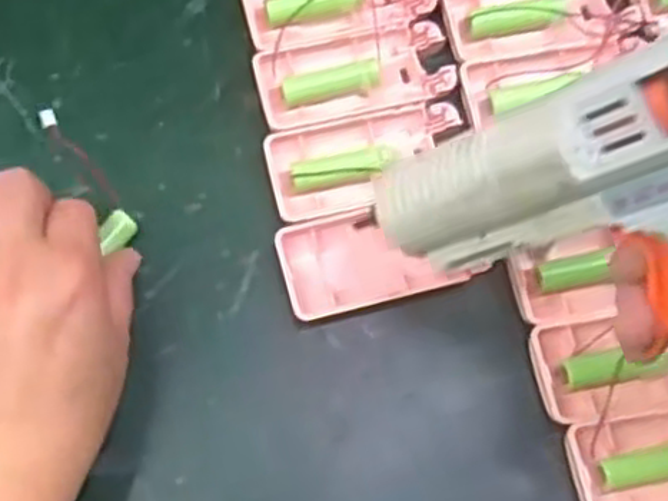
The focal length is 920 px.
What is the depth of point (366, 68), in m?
0.45
